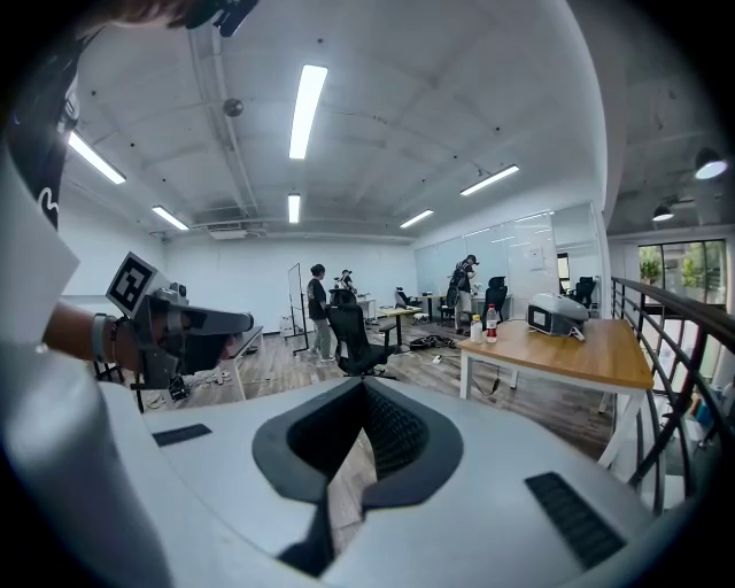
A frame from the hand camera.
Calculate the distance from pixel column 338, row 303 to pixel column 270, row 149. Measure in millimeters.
That's roughly 3075 millimeters.
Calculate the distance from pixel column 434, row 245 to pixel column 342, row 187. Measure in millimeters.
That's roughly 3423 millimeters.
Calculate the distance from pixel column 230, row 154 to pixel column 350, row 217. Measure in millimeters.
That's roughly 3649 millimeters.
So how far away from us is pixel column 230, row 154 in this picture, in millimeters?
Depth: 2032 millimeters.
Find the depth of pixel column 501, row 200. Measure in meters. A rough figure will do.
The camera is 3.19 meters from pixel column 501, row 200.
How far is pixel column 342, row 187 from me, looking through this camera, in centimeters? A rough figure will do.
Close to 406 centimeters.
